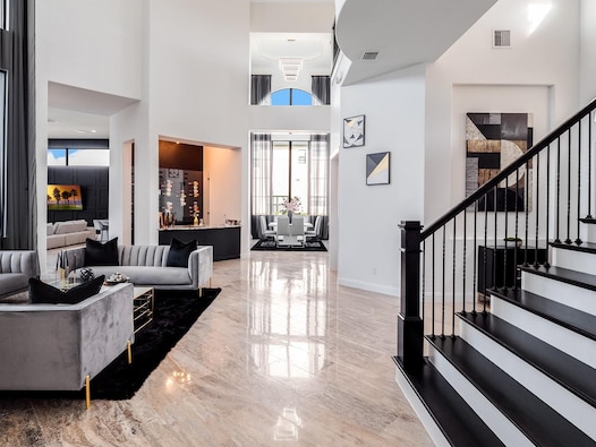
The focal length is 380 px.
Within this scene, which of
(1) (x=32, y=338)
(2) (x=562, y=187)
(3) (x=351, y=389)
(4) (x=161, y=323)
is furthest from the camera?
(2) (x=562, y=187)

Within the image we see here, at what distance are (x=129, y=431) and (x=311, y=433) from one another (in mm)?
1105

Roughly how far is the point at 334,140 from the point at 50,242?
26.7 ft

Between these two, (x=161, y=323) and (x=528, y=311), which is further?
(x=161, y=323)

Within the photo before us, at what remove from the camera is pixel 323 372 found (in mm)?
3160

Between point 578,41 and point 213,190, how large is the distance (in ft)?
24.9

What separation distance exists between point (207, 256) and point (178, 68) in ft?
13.3

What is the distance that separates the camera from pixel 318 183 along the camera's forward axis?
1347 cm

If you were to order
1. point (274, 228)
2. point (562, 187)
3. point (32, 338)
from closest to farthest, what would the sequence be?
point (32, 338)
point (562, 187)
point (274, 228)

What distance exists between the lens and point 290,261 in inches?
345

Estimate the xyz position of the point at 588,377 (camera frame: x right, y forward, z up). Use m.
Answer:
(1.42, 1.93, -0.75)

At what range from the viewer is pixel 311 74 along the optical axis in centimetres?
1279

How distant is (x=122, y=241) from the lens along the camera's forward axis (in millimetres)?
7924

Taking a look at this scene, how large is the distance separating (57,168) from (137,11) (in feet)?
30.7

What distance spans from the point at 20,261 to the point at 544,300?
598 cm

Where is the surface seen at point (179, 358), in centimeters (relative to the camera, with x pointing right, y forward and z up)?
(-106, 340, -120)

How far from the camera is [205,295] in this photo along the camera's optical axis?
5509 mm

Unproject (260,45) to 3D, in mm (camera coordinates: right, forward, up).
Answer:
(-1085, 10509, 5063)

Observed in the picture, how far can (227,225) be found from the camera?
876cm

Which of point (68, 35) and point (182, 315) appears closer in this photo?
point (182, 315)

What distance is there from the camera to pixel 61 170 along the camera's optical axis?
543 inches

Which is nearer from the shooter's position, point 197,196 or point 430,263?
point 430,263

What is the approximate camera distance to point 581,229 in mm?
4982
